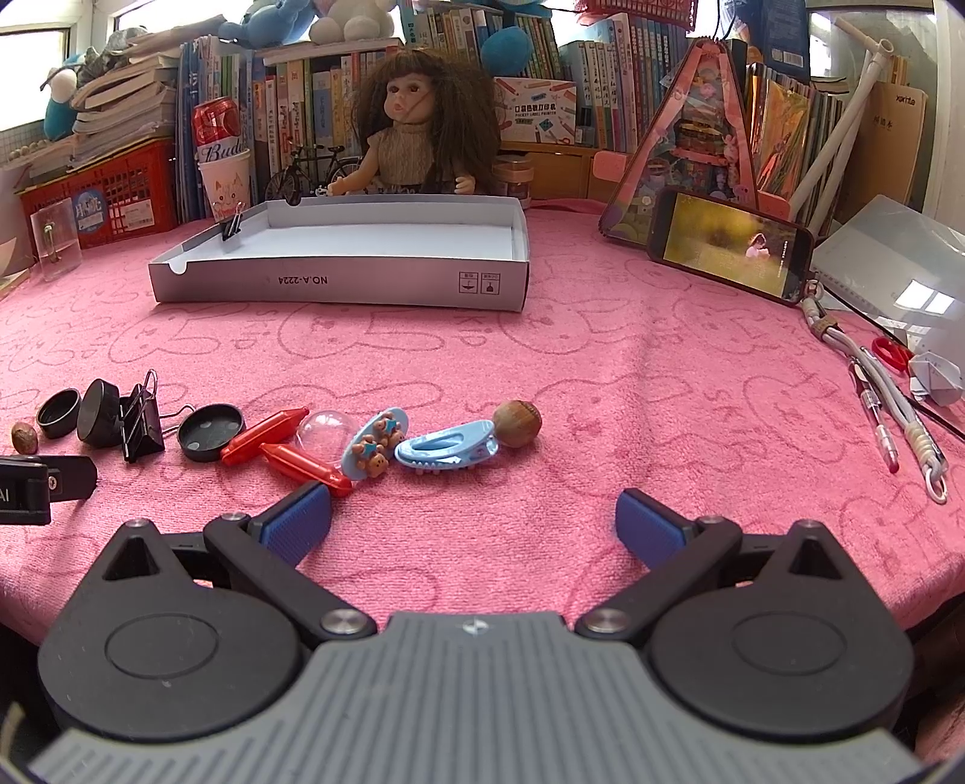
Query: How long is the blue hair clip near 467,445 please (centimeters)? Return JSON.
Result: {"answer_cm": 3.8}
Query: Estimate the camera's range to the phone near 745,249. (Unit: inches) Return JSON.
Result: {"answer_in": 14.5}
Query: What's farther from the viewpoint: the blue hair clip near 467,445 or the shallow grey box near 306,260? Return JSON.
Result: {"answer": "shallow grey box"}
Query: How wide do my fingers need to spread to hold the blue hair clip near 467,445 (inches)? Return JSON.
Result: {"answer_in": 0.6}
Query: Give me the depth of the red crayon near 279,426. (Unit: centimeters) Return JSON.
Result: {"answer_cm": 18.0}
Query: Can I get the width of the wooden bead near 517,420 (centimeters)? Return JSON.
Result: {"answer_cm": 1.9}
